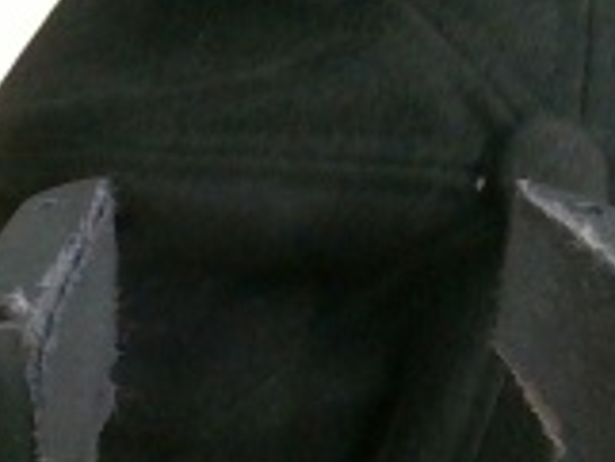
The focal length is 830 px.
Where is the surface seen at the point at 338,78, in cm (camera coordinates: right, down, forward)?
(0.5, -2.8, 15.0)

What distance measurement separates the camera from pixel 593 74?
0.148 metres

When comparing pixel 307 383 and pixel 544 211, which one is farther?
pixel 307 383

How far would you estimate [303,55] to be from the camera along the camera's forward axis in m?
0.155

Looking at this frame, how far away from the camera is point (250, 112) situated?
6.04 inches

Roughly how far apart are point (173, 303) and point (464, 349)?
2.15 inches

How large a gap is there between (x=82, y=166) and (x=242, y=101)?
1.36 inches

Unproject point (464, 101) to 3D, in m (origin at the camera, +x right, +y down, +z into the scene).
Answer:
(0.027, -0.022, 0.144)

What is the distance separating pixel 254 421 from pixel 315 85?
0.213 feet

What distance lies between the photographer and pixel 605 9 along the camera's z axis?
0.152 m

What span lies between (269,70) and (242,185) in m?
0.024

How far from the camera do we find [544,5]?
149 millimetres

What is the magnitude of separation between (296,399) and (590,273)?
8.4cm

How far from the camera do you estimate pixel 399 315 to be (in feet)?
0.506

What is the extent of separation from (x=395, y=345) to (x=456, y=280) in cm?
1.7

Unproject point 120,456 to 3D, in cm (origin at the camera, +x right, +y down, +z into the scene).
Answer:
(-4.0, 4.7, 17.4)

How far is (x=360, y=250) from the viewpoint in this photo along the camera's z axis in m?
0.150

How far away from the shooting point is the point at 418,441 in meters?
0.153

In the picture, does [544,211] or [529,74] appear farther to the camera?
[529,74]

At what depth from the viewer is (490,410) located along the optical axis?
151 mm
